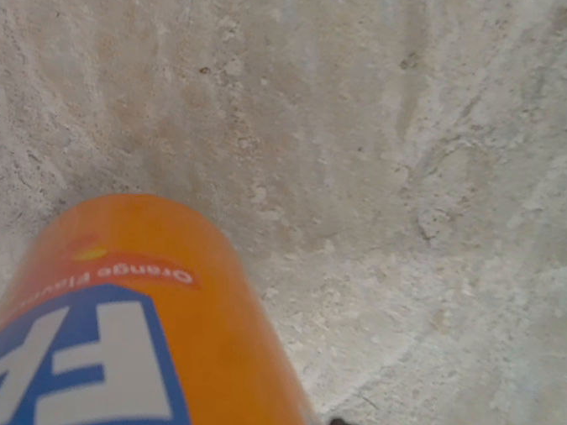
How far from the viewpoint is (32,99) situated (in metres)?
0.143

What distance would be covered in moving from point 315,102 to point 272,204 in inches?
1.14

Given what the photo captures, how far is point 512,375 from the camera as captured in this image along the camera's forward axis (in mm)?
194

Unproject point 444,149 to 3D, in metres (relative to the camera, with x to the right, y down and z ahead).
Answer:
(0.042, -0.018, 0.175)

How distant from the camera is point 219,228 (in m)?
0.164

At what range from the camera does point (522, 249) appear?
0.613 ft

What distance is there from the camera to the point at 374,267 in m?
0.178

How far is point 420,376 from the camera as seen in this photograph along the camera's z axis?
0.616 feet

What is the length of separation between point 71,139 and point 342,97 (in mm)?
76

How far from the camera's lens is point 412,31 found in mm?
166

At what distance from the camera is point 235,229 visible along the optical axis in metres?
0.165

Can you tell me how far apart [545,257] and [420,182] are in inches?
1.60

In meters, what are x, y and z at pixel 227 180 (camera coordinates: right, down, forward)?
(-0.017, -0.009, 0.162)

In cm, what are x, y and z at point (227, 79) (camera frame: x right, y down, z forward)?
(-1.6, -3.4, 15.6)

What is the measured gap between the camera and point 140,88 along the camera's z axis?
0.150 meters

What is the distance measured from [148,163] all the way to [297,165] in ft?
0.138

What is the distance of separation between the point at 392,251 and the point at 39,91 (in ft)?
0.355

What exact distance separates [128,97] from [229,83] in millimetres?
28
